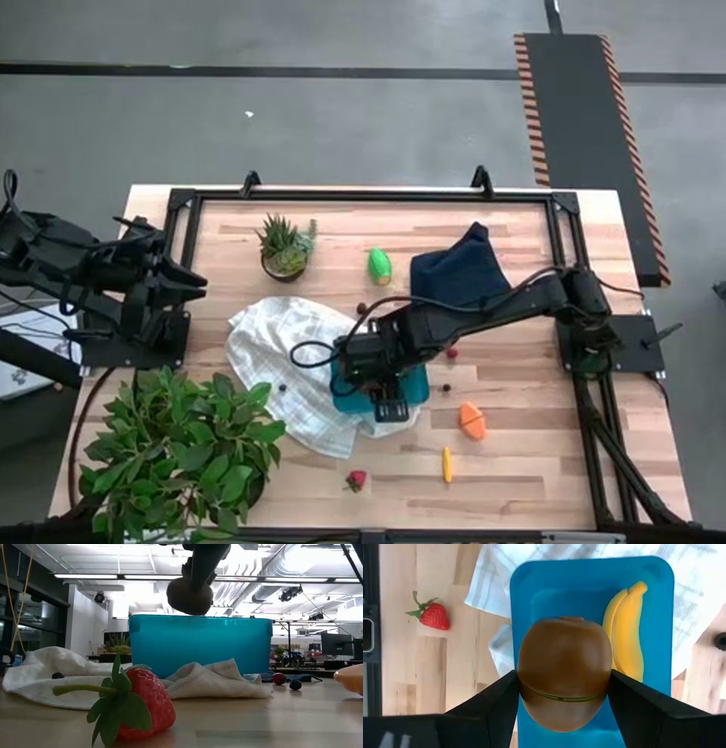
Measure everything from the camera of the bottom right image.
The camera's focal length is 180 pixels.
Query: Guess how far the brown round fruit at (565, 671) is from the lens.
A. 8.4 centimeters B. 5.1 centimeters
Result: A.
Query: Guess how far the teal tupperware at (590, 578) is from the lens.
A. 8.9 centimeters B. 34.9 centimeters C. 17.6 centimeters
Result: C.
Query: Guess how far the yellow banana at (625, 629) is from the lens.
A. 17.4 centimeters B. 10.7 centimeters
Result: A.
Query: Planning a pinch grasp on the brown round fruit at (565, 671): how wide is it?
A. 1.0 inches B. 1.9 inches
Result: B.
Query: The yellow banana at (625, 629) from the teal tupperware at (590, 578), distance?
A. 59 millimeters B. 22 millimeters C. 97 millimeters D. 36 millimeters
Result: A.
